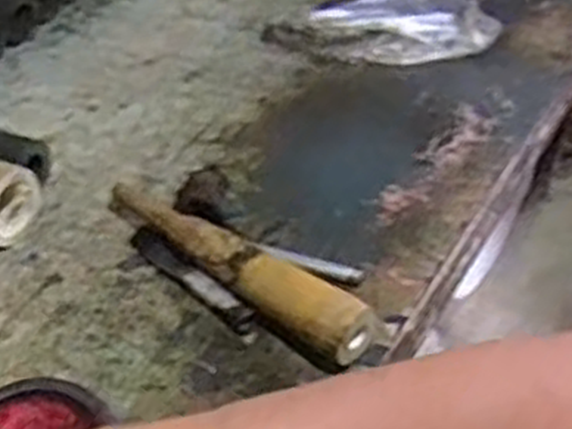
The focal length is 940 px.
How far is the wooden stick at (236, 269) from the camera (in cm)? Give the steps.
Endpoints: (119, 183), (358, 362)
True size ≈ 25.2 cm
Apparent size = √((358 − 119)² + (362 − 183)²) = 299 px
Distance = focal length × true size / apparent size = 940 × 25.2 / 299 = 79.2 cm
